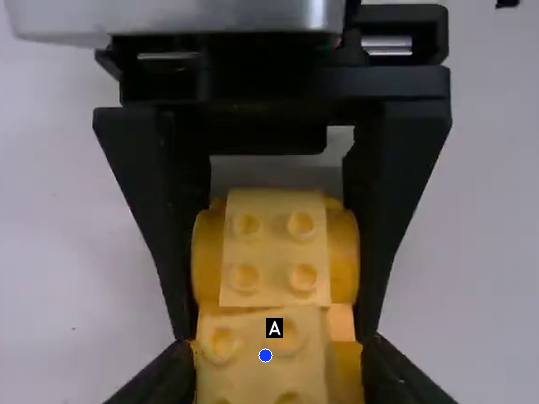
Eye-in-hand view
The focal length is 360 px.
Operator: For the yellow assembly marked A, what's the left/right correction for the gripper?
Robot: Around 0.3 centimetres left.
